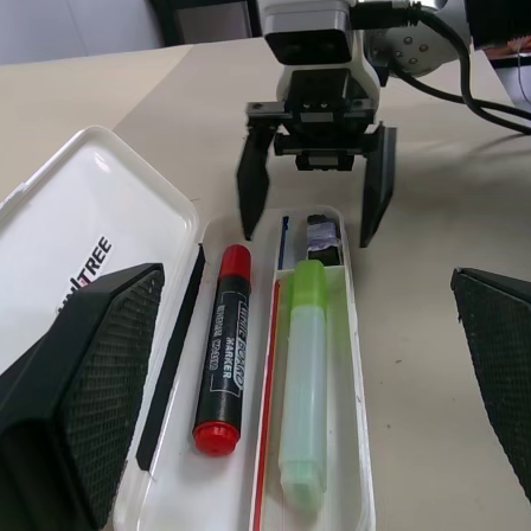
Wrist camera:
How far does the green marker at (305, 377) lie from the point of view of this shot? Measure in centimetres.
approx. 19 centimetres

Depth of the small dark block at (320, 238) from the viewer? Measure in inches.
approx. 11 inches

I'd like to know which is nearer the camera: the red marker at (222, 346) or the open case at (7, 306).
the open case

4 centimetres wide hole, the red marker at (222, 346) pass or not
yes

